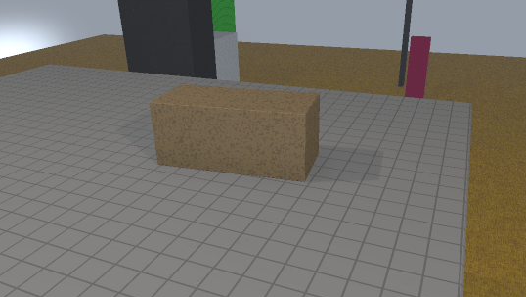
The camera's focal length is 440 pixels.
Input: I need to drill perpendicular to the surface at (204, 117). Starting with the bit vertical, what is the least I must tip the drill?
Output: approx. 90 deg
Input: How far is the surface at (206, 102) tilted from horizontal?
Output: approx. 2 deg
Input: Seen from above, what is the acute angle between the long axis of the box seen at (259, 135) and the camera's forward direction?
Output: approx. 72 deg
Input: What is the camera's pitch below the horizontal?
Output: approx. 24 deg
